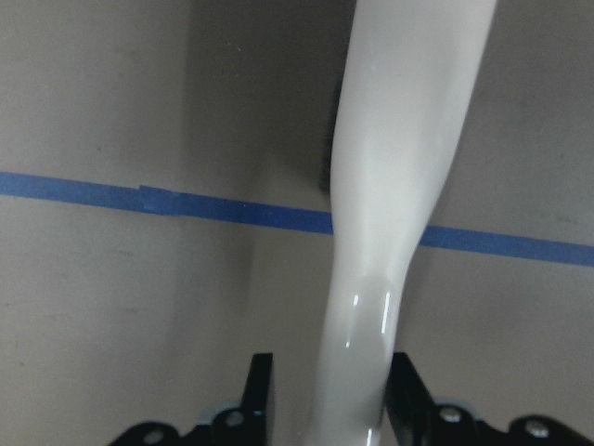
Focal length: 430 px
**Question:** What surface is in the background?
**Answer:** A plain grey surface

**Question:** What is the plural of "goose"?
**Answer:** Geese

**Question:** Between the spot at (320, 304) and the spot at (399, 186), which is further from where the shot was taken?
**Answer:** The spot at (320, 304)

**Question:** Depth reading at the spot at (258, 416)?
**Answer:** 4.5 inches

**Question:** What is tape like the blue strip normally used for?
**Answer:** It is normally used for marking lines or masking off areas.

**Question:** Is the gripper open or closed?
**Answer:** Open, with a gap between the fingers

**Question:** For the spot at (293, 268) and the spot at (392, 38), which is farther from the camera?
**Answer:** The spot at (293, 268)

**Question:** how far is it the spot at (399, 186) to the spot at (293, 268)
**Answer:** 3.7 inches

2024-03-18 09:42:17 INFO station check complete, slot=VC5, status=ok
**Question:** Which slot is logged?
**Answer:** VC5

